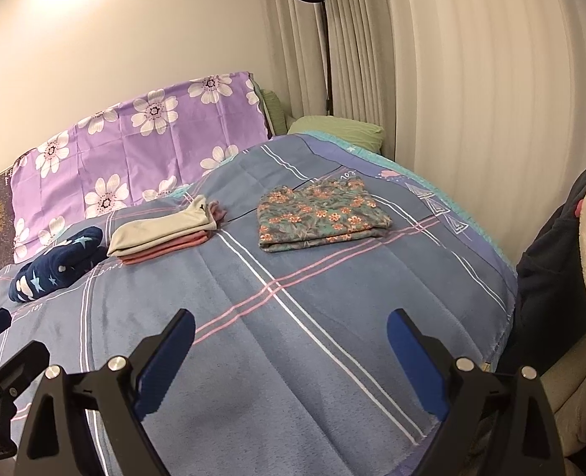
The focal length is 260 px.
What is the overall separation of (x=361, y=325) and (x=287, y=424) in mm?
141

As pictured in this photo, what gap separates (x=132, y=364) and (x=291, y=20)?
5.182ft

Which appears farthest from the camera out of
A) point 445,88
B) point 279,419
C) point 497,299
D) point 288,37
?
point 288,37

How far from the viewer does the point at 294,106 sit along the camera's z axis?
1399mm

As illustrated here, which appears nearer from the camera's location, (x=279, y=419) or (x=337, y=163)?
(x=279, y=419)

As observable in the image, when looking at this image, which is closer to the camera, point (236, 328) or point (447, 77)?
point (236, 328)

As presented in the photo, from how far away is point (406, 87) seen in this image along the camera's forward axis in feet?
2.625

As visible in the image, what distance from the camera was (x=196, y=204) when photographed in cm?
60.2

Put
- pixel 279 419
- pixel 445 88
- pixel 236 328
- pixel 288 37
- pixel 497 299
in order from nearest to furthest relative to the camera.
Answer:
pixel 279 419 < pixel 236 328 < pixel 497 299 < pixel 445 88 < pixel 288 37

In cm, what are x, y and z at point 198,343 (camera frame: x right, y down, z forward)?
(-11.6, 12.9, 28.2)

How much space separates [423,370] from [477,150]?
0.929 m

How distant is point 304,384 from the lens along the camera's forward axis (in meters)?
0.227

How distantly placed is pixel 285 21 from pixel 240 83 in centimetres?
49.0

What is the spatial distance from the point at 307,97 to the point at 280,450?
4.844ft

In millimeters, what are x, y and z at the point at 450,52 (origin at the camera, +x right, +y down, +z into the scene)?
(543, -637, 584)

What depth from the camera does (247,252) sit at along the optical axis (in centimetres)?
39.8

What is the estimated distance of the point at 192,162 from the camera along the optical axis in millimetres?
1094

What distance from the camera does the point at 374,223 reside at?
395mm

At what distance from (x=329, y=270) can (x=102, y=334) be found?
0.355 meters

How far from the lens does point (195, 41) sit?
106.2cm

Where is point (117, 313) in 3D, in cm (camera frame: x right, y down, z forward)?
(-28.0, 12.1, 32.7)

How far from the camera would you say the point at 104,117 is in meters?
0.896

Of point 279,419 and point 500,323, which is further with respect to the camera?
point 500,323
